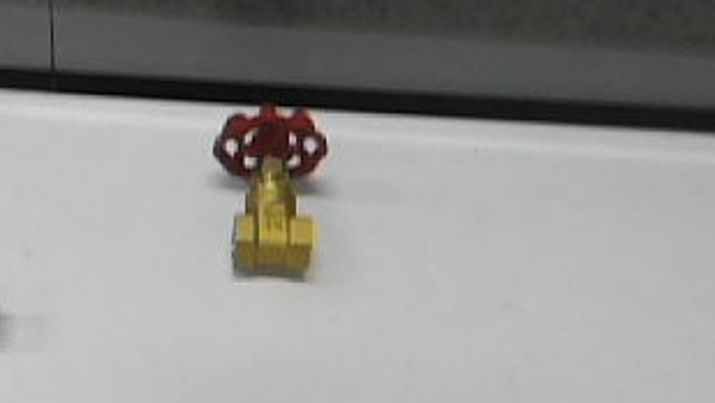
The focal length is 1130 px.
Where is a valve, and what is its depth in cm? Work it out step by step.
Pixel: (267, 147)
Opposite edges: (252, 272), (276, 107)
Apparent size = sqrt((276 - 252)^2 + (272 - 107)^2) = 167 px
Real size ≈ 7.4 cm
Depth = focal length * real size / apparent size = 1130 * 7.4 / 167 = 50.1 cm
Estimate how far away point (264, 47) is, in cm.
56.2
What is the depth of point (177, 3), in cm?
52.7
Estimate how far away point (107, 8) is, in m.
0.537
